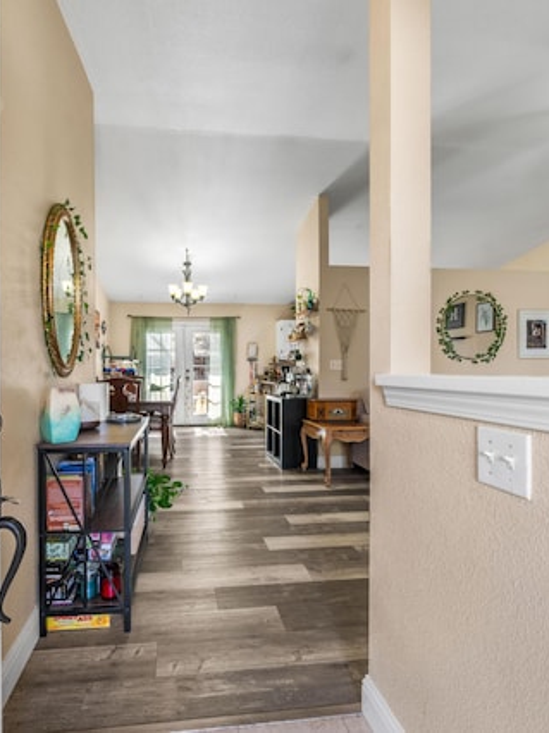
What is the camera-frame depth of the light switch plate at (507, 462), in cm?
74.2
